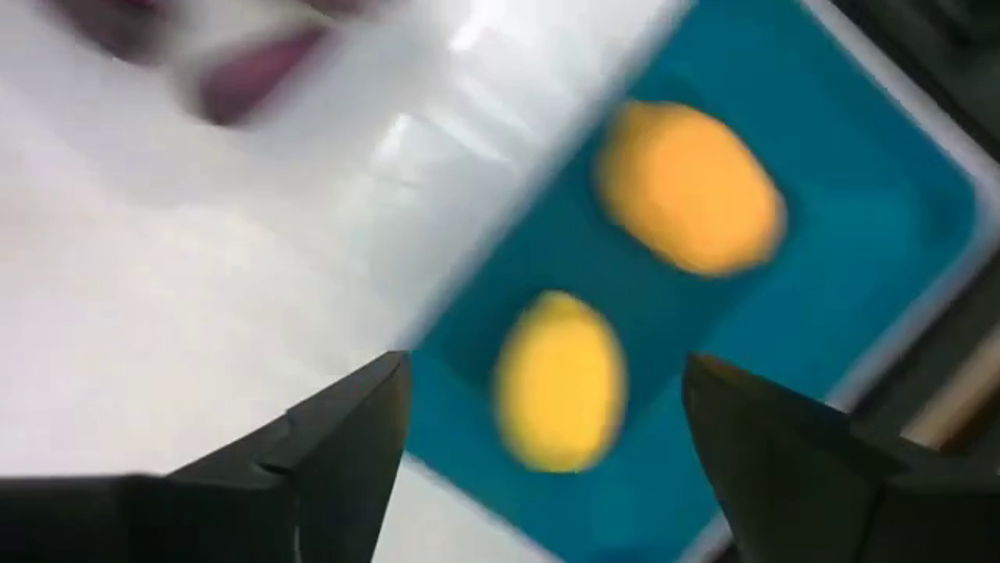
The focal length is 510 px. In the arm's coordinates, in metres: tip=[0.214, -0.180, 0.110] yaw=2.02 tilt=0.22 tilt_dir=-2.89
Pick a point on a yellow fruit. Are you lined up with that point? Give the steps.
Yellow fruit: at (560, 366)
Going straight down, the gripper lands at: (514, 291)
Gap right in the picture ≈ 0.013 m
Gap up in the picture ≈ -0.021 m
Picture right, in the arm's axes = (cos(yaw), sin(yaw)) = (cos(2.02), sin(2.02)) = (-0.434, 0.901)
Picture up, in the arm's axes = (-sin(yaw), cos(yaw)) = (-0.901, -0.434)
Move = gap right × picture right + gap up × picture up = 0.013 × (-0.434, 0.901) + (-0.021) × (-0.901, -0.434) = (0.013, 0.021) m
Target = tip + move = (0.214, -0.180) + (0.013, 0.021) = (0.227, -0.159) m
Length of the move = √(0.013² + 0.021²) = 0.025 m
Lined up (within 0.02 m)? 0.025 ≥ 0.02, so no
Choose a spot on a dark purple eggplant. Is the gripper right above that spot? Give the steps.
Dark purple eggplant: at (241, 80)
Going straight down, the gripper lands at: (514, 291)
Gap right in the picture ≈ -0.102 m
Gap up in the picture ≈ 0.083 m
Picture right, in the arm's axes = (cos(yaw), sin(yaw)) = (cos(2.02), sin(2.02)) = (-0.434, 0.901)
Picture up, in the arm's axes = (-sin(yaw), cos(yaw)) = (-0.901, -0.434)
Move = gap right × picture right + gap up × picture up = -0.102 × (-0.434, 0.901) + 0.083 × (-0.901, -0.434) = (-0.031, -0.128) m
Target = tip + move = (0.214, -0.180) + (-0.031, -0.128) = (0.183, -0.308) m
Length of the move = √((-0.031)² + (-0.128)²) = 0.132 m
Lined up (within 0.02 m)? 0.132 ≥ 0.02, so no
